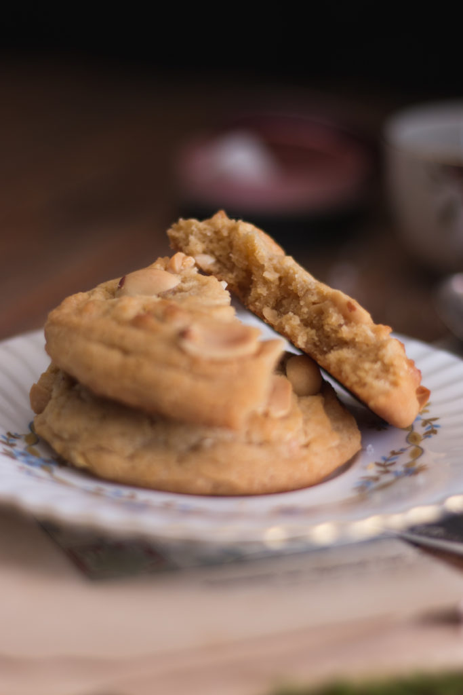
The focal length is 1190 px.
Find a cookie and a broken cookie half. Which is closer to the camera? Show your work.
Cookie: pixel (200, 451), depth ≈ 27.2 cm
Broken cookie half: pixel (307, 313), depth ≈ 30.2 cm
Compare the depths: 27.2 < 30.2
Closer to the camera: cookie
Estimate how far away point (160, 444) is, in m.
0.275
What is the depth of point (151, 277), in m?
0.294
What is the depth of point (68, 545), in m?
0.272
